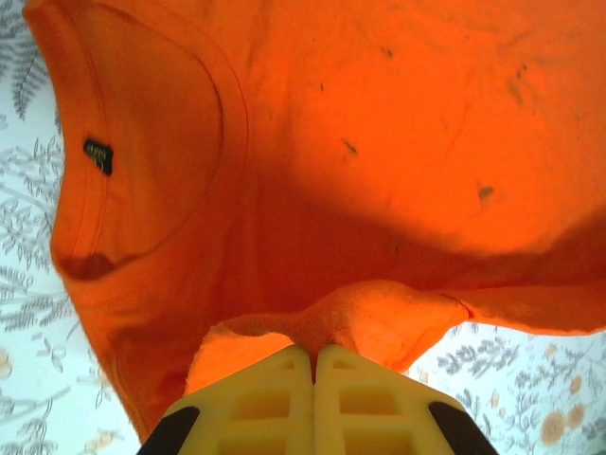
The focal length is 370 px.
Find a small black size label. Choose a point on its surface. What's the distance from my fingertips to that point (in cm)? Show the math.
Where the fingertips would meet: at (313, 363), depth: about 9.4 cm
Small black size label: at (99, 152), depth: about 21.0 cm
Forward = object depth - fingertip depth = 21.0 - 9.4 = 11.6 cm
Right of the fingertips: about -12.0 cm
Down from the fingertips: about -7.8 cm
Distance = sqrt(forward^2 + right^2 + down^2) = sqrt(11.6^2 + (-12.0)^2 + (-7.8)^2) = 18.4 cm
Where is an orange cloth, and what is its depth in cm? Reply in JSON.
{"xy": [310, 149], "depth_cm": 26.2}
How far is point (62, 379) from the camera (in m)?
0.215
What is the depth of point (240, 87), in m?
0.240
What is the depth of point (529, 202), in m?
0.359
